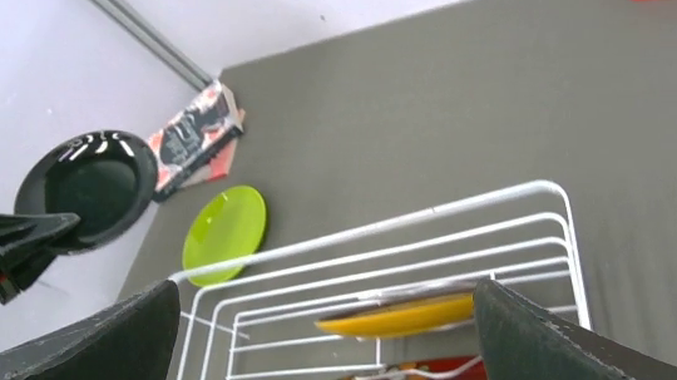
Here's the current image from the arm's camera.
The distance separating the yellow plate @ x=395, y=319 from the fingertips is 20 centimetres.
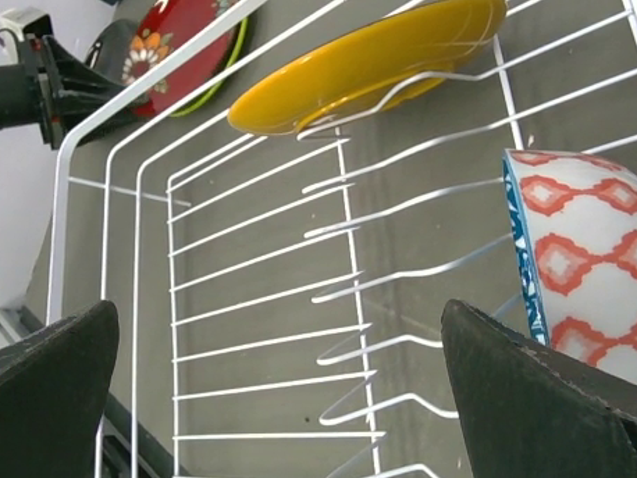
The distance separating the yellow plate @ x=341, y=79 from the fingertips is 13 centimetres.
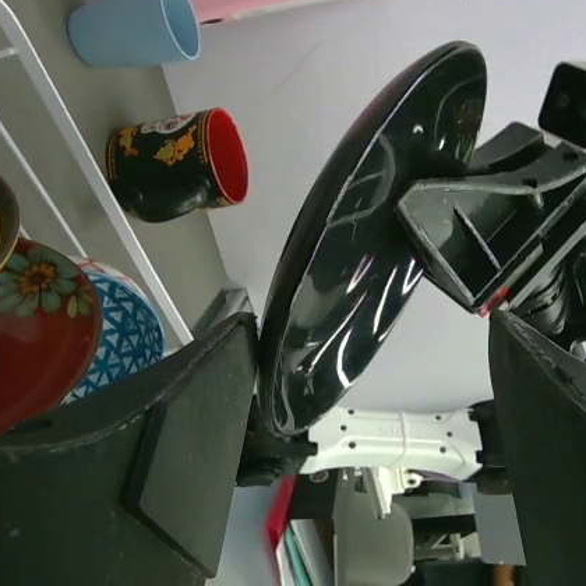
The distance separating the blue patterned bowl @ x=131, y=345 from the fingertips is 25 centimetres.
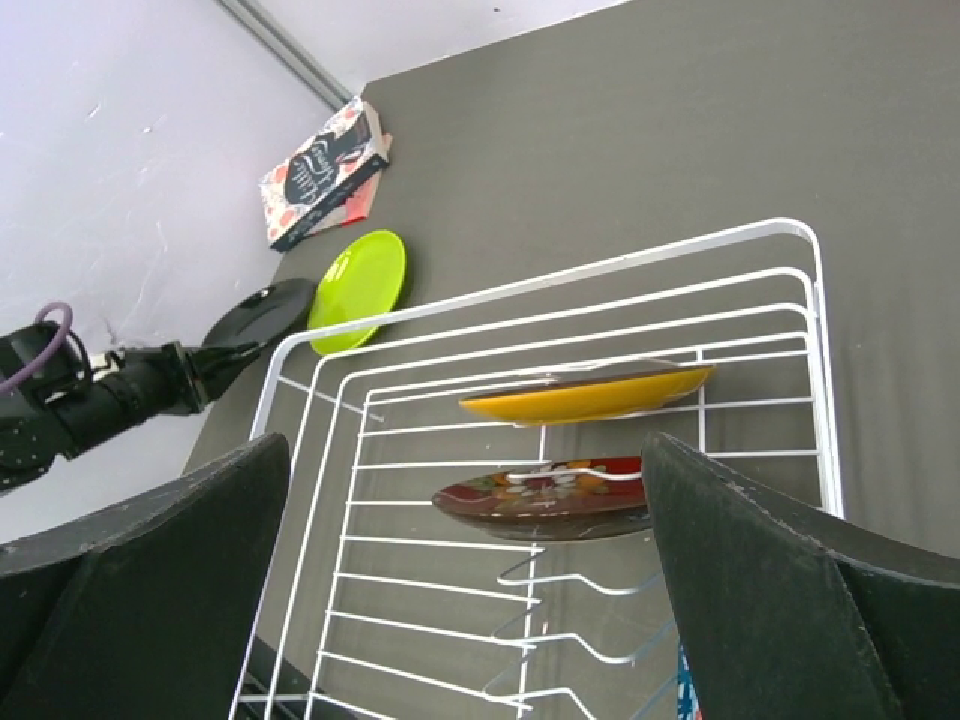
The distance separating the yellow plate @ x=581, y=401 from the fingertips is 15 centimetres.
